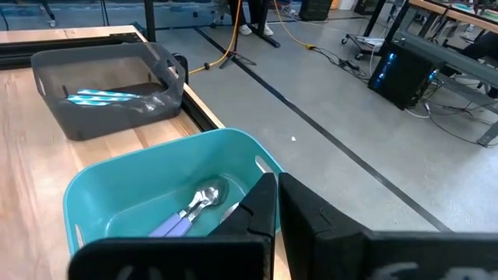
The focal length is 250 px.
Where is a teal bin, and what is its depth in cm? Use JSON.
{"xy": [134, 189], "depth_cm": 29.2}
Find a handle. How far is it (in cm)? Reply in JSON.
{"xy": [168, 225], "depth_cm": 29.0}
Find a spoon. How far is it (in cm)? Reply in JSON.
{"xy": [215, 193], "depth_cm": 33.1}
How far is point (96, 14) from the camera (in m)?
2.788
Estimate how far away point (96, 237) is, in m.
0.250
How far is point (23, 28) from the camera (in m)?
2.222
